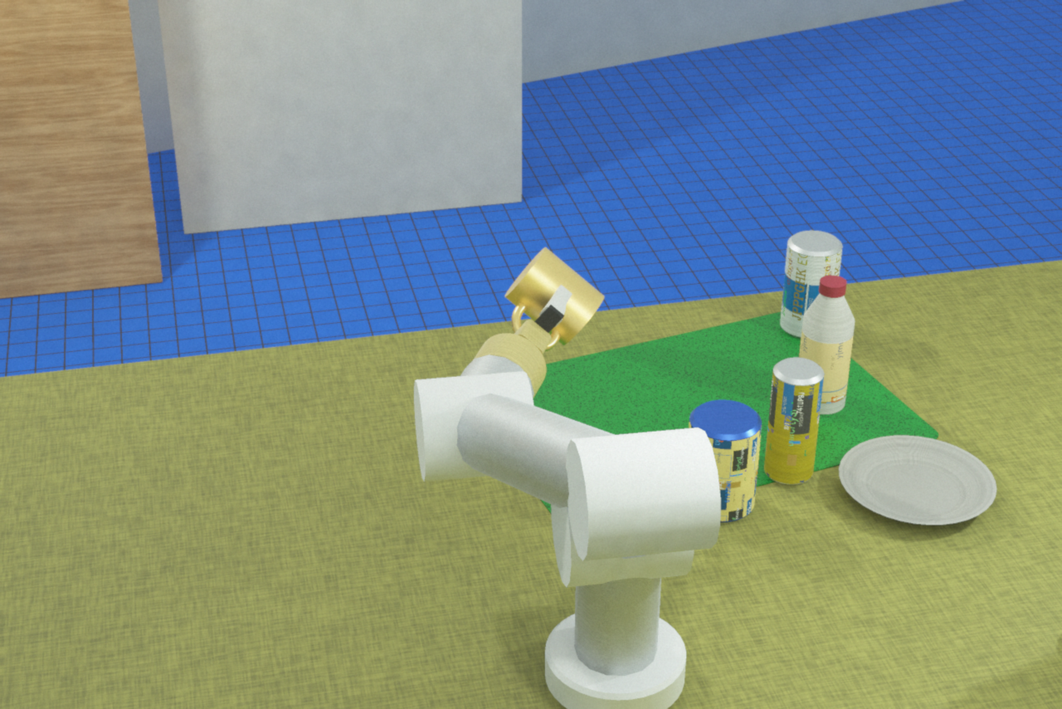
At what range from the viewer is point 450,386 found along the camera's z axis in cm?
156.9

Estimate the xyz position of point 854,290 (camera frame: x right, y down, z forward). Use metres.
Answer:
(0.423, -0.083, 2.168)

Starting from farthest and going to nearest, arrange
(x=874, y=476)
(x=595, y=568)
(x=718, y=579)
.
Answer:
(x=874, y=476)
(x=718, y=579)
(x=595, y=568)

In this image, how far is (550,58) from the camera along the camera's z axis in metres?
4.47

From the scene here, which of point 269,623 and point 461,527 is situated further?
point 461,527

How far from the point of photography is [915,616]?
1603 millimetres

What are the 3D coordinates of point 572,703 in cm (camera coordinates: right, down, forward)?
(3.7, 31.1, 147.6)

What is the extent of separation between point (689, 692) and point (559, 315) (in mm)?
405

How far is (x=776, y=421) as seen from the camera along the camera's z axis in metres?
1.75

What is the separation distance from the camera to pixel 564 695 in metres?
1.48

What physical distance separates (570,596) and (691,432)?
1.167 feet

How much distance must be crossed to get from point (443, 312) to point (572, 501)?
6.715ft

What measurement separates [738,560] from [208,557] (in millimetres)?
536

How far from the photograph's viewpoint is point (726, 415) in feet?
5.59

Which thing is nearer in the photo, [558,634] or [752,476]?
[558,634]

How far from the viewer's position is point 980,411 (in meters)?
1.92

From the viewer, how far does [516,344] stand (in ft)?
5.43
